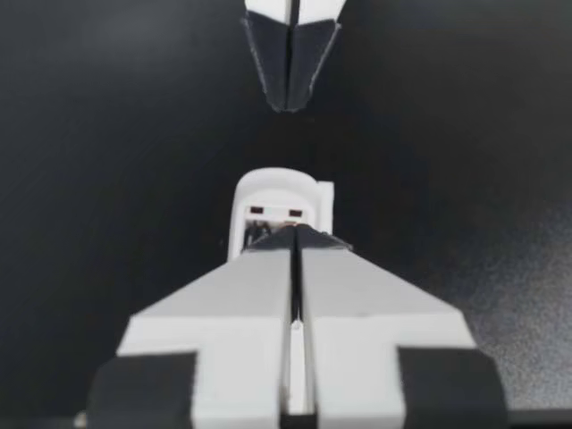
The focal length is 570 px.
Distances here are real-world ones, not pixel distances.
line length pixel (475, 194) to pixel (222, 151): 14.7 centimeters
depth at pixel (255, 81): 34.9 centimeters
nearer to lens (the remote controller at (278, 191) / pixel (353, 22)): The remote controller at (278, 191)
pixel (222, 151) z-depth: 33.2 centimeters
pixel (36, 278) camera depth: 30.2 centimeters
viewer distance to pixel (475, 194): 32.6 centimeters
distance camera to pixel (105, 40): 35.6 centimeters
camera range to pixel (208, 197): 32.1 centimeters
